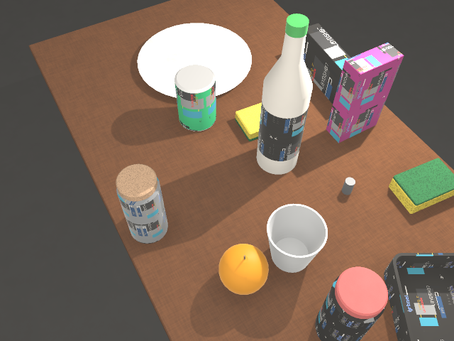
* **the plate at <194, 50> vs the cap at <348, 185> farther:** The plate
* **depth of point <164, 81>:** 37.6 inches
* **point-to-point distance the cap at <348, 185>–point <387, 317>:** 8.7 inches
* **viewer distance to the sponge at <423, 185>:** 30.5 inches
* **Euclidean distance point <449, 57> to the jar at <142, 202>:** 74.8 inches
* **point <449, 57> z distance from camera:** 81.3 inches
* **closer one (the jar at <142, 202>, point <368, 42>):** The jar at <142, 202>
